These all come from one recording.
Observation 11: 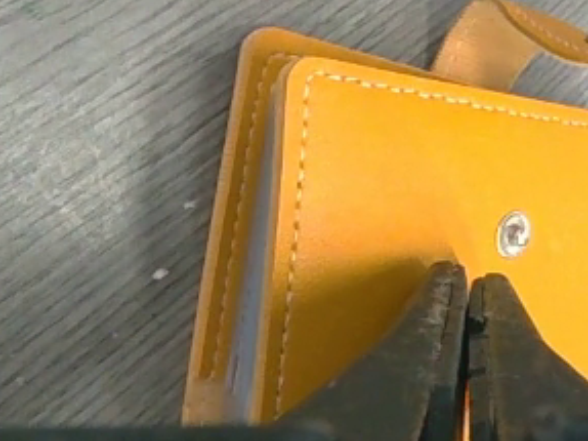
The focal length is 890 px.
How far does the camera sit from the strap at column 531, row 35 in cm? 17.5 cm from the camera.
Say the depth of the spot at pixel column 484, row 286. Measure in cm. Depth: 12.8 cm.
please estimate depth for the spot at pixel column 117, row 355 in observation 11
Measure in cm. It's about 14.3 cm away.
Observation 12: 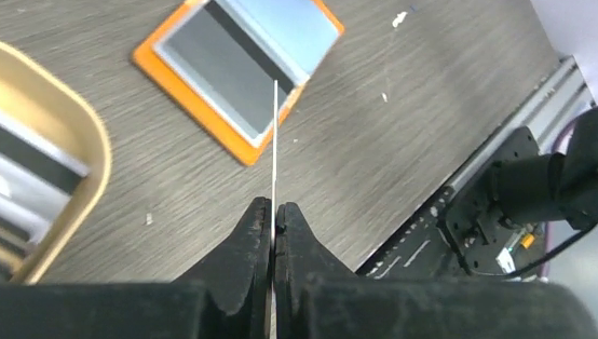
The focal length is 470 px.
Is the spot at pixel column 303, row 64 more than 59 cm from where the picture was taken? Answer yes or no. no
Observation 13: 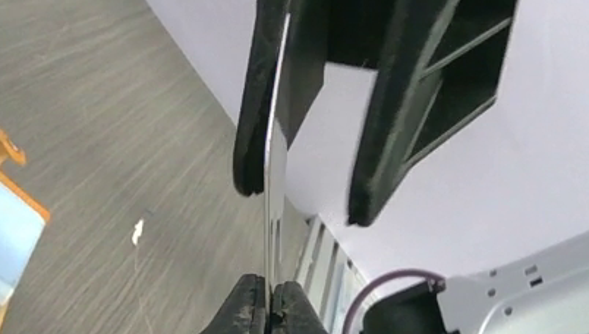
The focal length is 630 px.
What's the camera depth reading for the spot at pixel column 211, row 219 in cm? The spot at pixel column 211, row 219 sits about 55.4 cm away.
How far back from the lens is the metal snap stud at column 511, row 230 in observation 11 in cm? The camera is 15.5 cm from the metal snap stud at column 511, row 230 in observation 11.
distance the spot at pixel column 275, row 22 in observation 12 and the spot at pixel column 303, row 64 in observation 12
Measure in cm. Best guess: 3.6 cm.
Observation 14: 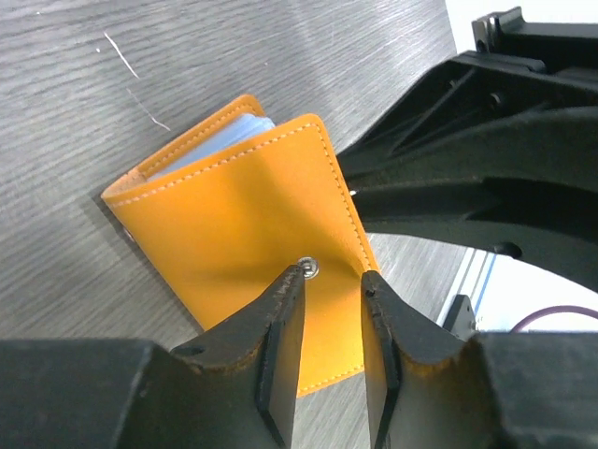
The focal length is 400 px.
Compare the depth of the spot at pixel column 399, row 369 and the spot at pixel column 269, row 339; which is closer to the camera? The spot at pixel column 399, row 369 is closer.
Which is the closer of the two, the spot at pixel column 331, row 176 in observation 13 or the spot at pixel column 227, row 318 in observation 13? The spot at pixel column 227, row 318 in observation 13 is closest.
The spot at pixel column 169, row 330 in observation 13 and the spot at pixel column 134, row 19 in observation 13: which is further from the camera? The spot at pixel column 134, row 19 in observation 13 is deeper.
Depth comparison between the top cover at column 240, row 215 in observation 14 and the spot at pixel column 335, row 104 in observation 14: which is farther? The spot at pixel column 335, row 104 in observation 14 is further.
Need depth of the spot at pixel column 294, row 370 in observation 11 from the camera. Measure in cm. About 13.2 cm.
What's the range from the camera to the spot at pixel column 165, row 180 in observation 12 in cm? It's roughly 27.8 cm from the lens.
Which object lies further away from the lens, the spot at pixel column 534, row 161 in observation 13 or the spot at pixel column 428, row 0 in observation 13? My answer is the spot at pixel column 534, row 161 in observation 13.
